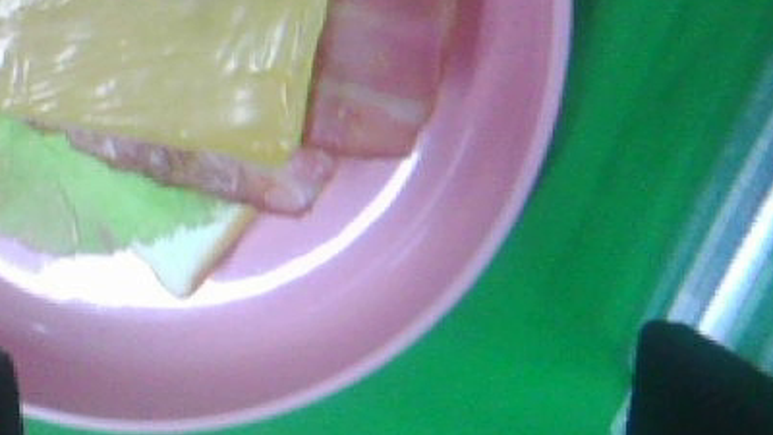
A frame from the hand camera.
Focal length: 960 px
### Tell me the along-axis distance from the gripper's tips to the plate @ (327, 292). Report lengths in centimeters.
11.4 centimeters.

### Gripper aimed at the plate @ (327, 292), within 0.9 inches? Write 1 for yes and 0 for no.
0

